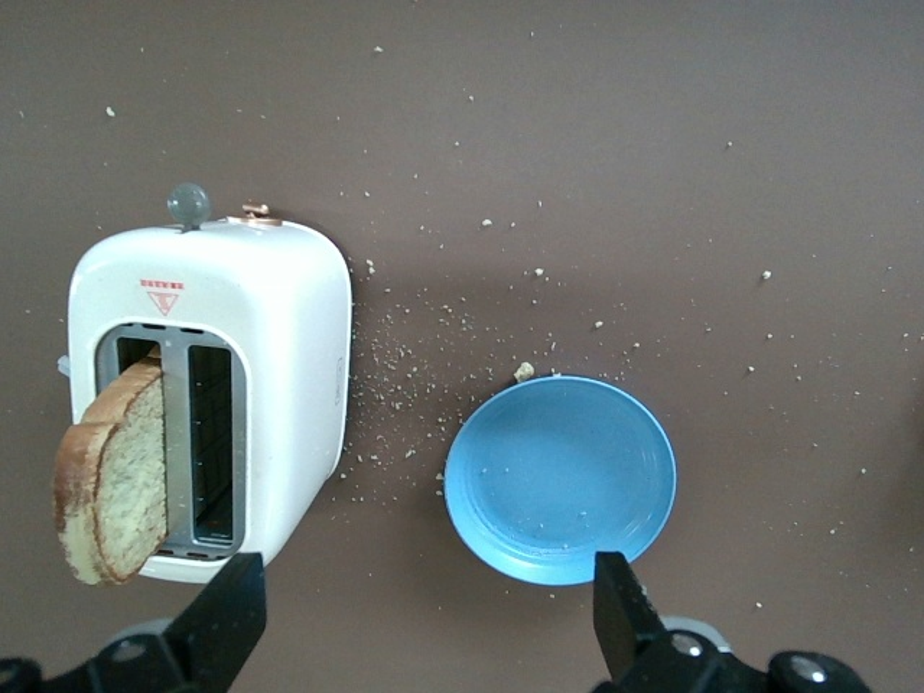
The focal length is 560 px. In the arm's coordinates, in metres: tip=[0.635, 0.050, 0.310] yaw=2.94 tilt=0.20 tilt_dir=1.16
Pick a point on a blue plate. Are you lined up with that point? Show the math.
Blue plate: at (563, 469)
Spot straight below the gripper: (469, 323)
Error right in the picture ≈ 0.081 m
Error up in the picture ≈ -0.130 m
Picture right, in the arm's axes = (cos(yaw), sin(yaw)) = (cos(2.94), sin(2.94)) = (-0.980, 0.200)
Picture up, in the arm's axes = (-sin(yaw), cos(yaw)) = (-0.200, -0.980)
Move = error right × picture right + error up × picture up = 0.081 × (-0.980, 0.200) + (-0.130) × (-0.200, -0.980) = (-0.053, 0.144) m
New position = tip + move = (0.635, 0.050) + (-0.053, 0.144) = (0.582, 0.194) m
Distance to move = √((-0.053)² + 0.144²) = 0.153 m
Lined up (within 0.02 m)? 0.153 ≥ 0.02, so no
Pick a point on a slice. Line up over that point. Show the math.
Slice: at (110, 465)
Spot straight below the gripper: (469, 323)
Error right in the picture ≈ -0.170 m
Error up in the picture ≈ -0.022 m
Picture right, in the arm's axes = (cos(yaw), sin(yaw)) = (cos(2.94), sin(2.94)) = (-0.980, 0.200)
Picture up, in the arm's axes = (-sin(yaw), cos(yaw)) = (-0.200, -0.980)
Move = error right × picture right + error up × picture up = -0.170 × (-0.980, 0.200) + (-0.022) × (-0.200, -0.980) = (0.171, -0.012) m
New position = tip + move = (0.635, 0.050) + (0.171, -0.012) = (0.806, 0.038) m
Distance to move = √(0.171² + (-0.012)²) = 0.171 m
Lined up to begin with (within 0.02 m)? 0.171 ≥ 0.02, so no
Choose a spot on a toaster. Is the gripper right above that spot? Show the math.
Toaster: at (241, 302)
Spot straight below the gripper: (469, 323)
Error right in the picture ≈ -0.117 m
Error up in the picture ≈ 0.050 m
Picture right, in the arm's axes = (cos(yaw), sin(yaw)) = (cos(2.94), sin(2.94)) = (-0.980, 0.200)
Picture up, in the arm's axes = (-sin(yaw), cos(yaw)) = (-0.200, -0.980)
Move = error right × picture right + error up × picture up = -0.117 × (-0.980, 0.200) + 0.050 × (-0.200, -0.980) = (0.105, -0.072) m
New position = tip + move = (0.635, 0.050) + (0.105, -0.072) = (0.740, -0.022) m
Distance to move = √(0.105² + (-0.072)²) = 0.127 m
Lined up (within 0.02 m)? 0.127 ≥ 0.02, so no
